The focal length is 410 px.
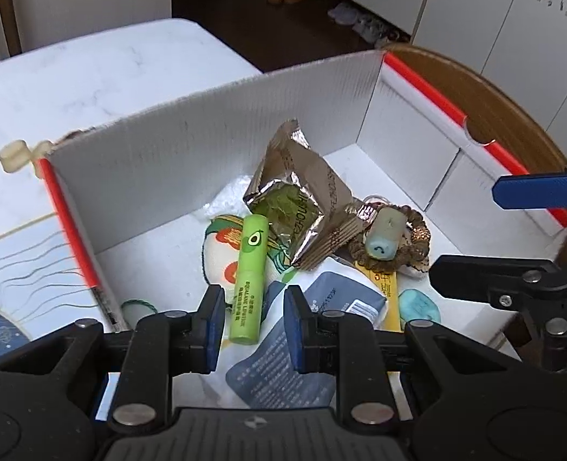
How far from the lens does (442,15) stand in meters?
1.615

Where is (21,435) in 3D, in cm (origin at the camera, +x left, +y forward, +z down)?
(3.9, 4.7, 3.3)

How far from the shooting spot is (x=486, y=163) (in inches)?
10.92

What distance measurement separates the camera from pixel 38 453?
0.145 ft

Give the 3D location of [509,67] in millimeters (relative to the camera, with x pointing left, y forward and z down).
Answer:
(-1011, 1484, -687)

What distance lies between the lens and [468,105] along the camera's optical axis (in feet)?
1.637

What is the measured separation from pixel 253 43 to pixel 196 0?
0.617 meters

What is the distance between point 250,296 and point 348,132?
0.213 meters

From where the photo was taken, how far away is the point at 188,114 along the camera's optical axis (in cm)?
24.6

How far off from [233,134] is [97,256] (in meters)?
0.137

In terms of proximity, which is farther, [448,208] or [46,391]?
[448,208]

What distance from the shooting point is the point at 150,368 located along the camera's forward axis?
78 millimetres

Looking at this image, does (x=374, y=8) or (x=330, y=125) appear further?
(x=374, y=8)

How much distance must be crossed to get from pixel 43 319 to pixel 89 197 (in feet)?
0.324

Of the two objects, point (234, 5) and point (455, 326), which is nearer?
point (455, 326)

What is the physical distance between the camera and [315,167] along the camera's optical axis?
0.876 feet

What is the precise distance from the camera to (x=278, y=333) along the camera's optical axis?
0.729 ft

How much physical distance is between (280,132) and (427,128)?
126 millimetres

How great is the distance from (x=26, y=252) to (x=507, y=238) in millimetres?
381

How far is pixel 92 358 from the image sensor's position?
8.5cm

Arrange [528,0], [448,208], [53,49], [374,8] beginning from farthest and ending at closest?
[374,8]
[528,0]
[53,49]
[448,208]

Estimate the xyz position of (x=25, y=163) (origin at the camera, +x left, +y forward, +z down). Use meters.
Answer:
(0.241, 0.322, -0.060)

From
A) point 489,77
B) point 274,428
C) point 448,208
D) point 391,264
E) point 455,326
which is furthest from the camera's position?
point 489,77
